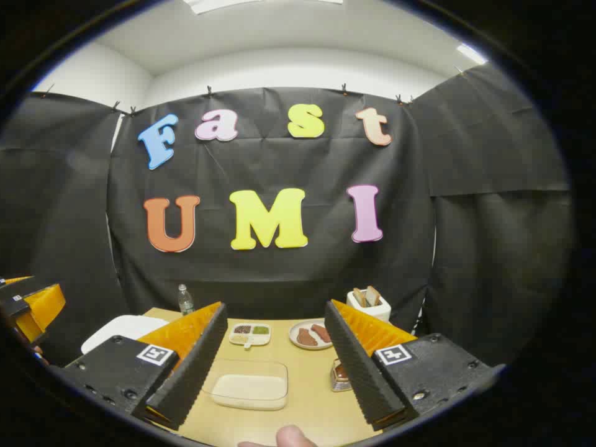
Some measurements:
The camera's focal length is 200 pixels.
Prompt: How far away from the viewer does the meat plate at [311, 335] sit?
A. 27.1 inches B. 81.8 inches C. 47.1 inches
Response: A

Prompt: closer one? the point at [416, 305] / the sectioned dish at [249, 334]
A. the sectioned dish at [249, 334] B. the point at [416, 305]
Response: A

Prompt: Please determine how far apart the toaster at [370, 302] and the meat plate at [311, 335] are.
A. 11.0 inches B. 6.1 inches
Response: A

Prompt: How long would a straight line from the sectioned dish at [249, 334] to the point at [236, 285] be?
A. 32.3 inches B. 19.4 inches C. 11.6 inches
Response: C

